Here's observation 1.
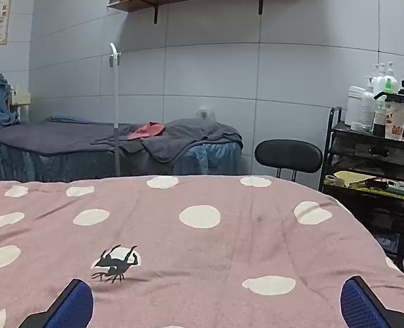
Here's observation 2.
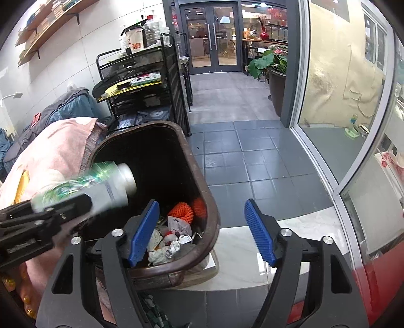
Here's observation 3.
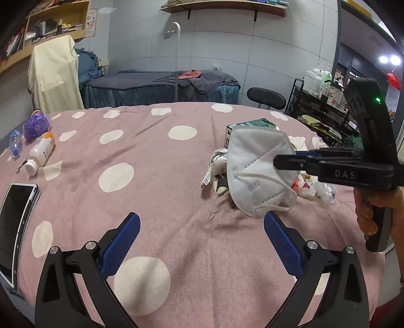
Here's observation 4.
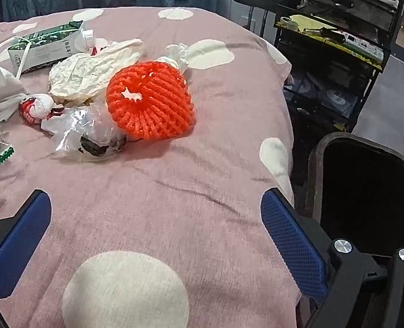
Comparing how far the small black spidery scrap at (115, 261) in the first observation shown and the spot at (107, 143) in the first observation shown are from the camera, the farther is the spot at (107, 143) in the first observation shown.
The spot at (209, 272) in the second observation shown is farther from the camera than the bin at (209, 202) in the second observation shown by 25.8 centimeters.
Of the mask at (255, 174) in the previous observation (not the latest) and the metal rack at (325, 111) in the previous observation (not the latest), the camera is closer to the mask.
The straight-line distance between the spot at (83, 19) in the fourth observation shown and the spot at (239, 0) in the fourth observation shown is 81.2 centimeters.
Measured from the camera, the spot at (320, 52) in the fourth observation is 70.9 centimeters away.
